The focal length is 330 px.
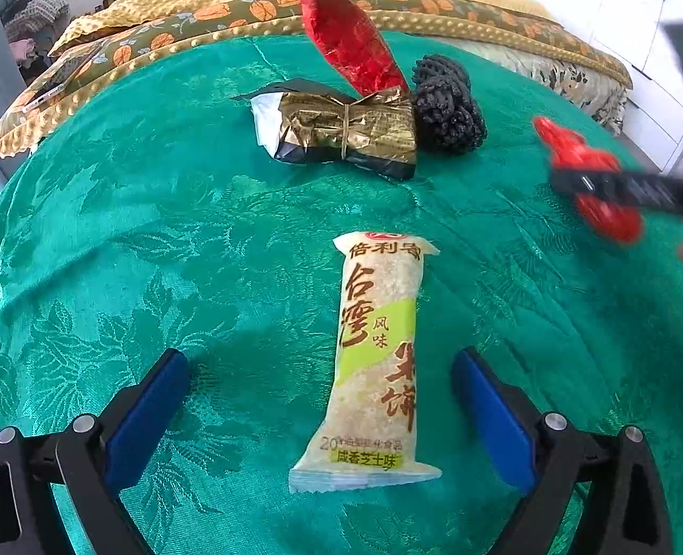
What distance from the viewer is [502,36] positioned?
47.4 centimetres

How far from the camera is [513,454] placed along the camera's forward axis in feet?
0.221

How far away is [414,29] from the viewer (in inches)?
16.37

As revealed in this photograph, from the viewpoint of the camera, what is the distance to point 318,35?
5.92 inches

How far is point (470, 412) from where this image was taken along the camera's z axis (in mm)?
96

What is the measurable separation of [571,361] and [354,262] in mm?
105

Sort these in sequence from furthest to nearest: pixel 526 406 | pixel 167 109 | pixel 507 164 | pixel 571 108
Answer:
pixel 571 108, pixel 167 109, pixel 507 164, pixel 526 406

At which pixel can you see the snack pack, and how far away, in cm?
[376, 362], 9.2 cm

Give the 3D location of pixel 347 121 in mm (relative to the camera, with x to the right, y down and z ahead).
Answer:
(4, -80, 154)

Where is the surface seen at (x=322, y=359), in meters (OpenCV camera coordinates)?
(-0.006, 0.029, 0.112)

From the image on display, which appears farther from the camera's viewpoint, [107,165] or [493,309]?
[107,165]

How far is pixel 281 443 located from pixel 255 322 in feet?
0.150

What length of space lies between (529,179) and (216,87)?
254mm

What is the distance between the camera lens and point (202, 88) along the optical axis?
0.229 metres

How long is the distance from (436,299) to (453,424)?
0.050 metres

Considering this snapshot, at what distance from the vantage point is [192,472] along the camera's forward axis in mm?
86

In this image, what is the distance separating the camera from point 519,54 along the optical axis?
1.675 feet

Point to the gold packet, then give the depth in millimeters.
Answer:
[344, 133], 153 millimeters

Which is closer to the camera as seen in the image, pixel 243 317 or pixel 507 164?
pixel 243 317
